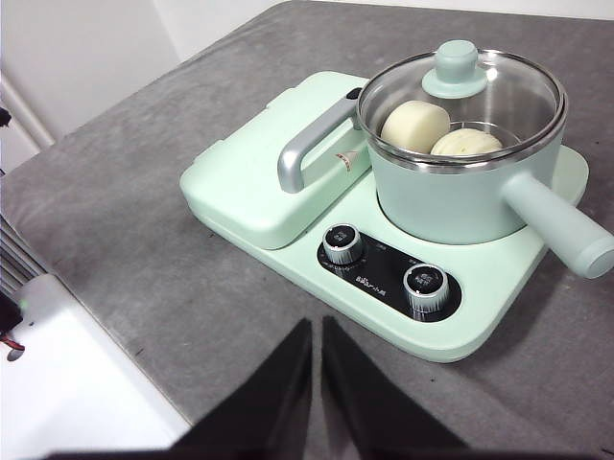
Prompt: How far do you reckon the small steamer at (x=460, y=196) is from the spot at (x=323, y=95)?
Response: Just about 0.255 m.

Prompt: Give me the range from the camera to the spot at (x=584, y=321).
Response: Maybe 0.353 m.

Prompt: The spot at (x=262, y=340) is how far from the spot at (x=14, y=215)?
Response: Roughly 0.503 m.

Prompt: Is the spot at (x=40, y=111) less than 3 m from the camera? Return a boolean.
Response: true

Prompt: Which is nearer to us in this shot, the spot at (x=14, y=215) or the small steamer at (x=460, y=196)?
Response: The small steamer at (x=460, y=196), by the look of it.

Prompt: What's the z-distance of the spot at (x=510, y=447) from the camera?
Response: It's 0.305 m away.

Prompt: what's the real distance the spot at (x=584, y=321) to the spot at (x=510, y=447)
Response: Around 0.123 m, point to point.

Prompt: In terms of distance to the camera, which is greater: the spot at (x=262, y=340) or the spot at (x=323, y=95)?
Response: Probably the spot at (x=323, y=95).

